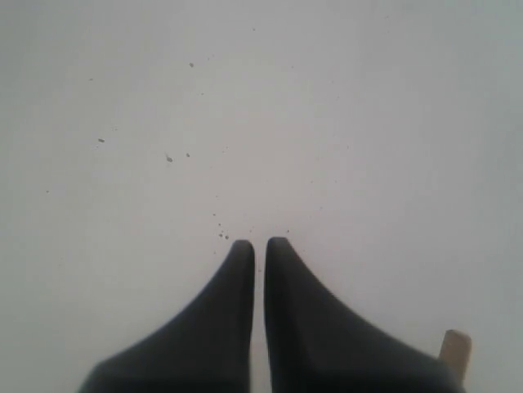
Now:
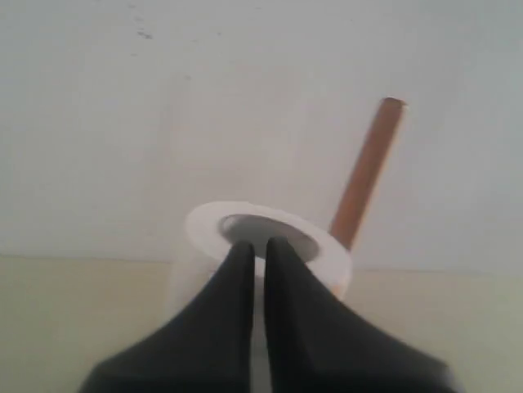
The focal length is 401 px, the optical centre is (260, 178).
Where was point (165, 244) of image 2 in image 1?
out of view
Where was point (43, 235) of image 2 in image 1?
out of view
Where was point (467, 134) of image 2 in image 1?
out of view
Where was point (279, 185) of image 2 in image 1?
hidden
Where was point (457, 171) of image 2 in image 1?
out of view
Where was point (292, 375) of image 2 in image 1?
on the gripper
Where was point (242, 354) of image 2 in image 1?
on the gripper
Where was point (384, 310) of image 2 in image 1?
out of view
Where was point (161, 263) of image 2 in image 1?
out of view
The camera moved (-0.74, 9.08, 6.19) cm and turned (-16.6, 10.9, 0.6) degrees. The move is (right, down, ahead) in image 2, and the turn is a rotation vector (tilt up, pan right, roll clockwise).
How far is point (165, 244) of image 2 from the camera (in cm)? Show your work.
In image 1: out of view, so can't triangulate
Estimated depth ≈ 60.9 cm
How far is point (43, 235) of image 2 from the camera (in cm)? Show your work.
In image 1: out of view, so can't triangulate
Estimated depth ≈ 54.1 cm
